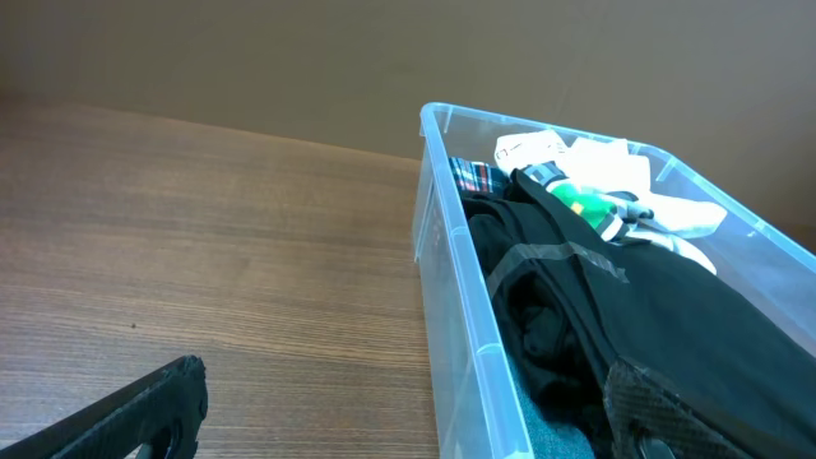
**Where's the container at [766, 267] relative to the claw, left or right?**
right

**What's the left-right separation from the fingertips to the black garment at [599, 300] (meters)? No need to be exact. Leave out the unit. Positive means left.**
-0.09

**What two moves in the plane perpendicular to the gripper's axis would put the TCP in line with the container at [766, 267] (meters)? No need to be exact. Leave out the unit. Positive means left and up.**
-0.27, -0.09

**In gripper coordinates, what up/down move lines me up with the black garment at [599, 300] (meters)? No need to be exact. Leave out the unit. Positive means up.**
-0.04

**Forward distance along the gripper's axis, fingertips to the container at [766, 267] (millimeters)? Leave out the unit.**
199

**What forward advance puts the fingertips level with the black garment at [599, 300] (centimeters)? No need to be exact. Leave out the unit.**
9

